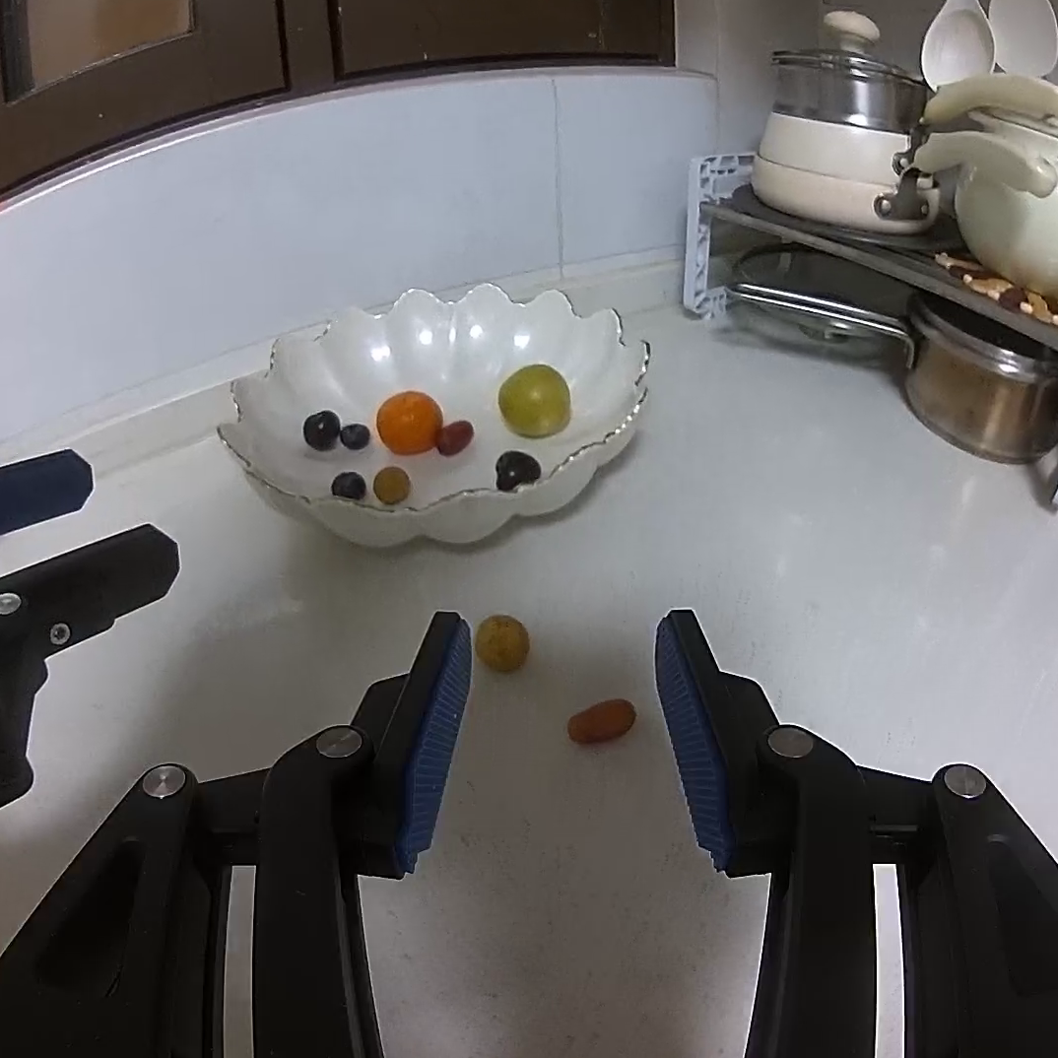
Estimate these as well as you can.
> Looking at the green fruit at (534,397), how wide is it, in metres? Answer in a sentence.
The true width of the green fruit at (534,397) is 0.047 metres.
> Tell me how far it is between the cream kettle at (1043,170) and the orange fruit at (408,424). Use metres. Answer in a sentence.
The real-world distance between the cream kettle at (1043,170) and the orange fruit at (408,424) is approximately 0.439 metres.
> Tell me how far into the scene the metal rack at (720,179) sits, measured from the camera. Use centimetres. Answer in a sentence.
The z-distance from the camera to the metal rack at (720,179) is 50.7 centimetres.
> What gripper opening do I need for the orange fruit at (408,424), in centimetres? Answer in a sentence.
The width of the orange fruit at (408,424) is 4.6 centimetres.
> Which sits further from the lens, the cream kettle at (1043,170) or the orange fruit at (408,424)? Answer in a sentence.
Looking at the orange fruit at (408,424) and the cream kettle at (1043,170), the one further back is the orange fruit.
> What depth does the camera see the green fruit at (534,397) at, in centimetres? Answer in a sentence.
The camera is separated from the green fruit at (534,397) by 39.7 centimetres.
